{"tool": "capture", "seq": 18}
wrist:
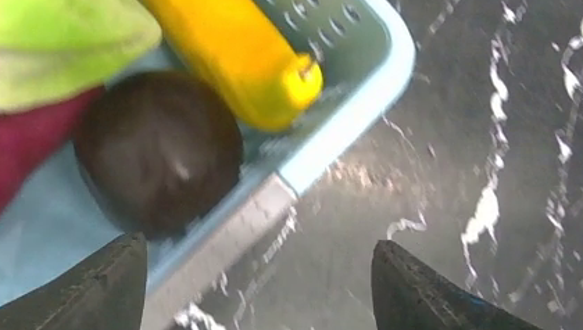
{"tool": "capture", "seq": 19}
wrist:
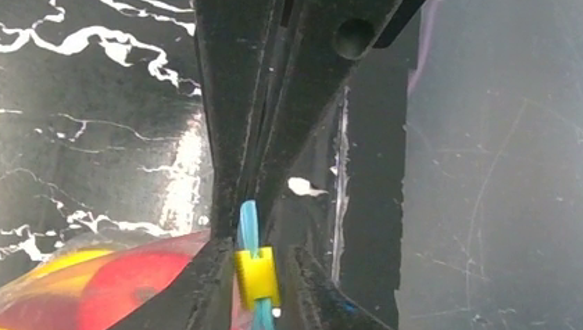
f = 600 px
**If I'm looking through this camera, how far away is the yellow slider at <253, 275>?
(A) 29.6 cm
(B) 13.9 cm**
B

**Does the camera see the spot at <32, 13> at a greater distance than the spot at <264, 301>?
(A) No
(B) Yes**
B

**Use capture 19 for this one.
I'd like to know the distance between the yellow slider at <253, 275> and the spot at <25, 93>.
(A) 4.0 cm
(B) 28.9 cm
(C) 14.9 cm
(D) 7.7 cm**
B

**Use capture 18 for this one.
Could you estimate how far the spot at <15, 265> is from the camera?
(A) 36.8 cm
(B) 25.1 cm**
B

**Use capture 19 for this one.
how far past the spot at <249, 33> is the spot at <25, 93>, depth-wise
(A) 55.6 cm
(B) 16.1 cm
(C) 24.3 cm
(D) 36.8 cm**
C

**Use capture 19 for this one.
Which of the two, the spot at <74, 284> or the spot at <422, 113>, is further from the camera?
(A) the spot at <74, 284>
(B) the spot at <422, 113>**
B

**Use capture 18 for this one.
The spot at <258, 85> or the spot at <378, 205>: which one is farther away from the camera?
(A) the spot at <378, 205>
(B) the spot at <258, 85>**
A

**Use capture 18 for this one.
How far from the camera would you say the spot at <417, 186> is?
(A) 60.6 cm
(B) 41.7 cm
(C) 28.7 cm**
C

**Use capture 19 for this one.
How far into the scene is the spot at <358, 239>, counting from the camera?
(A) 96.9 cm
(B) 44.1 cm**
B

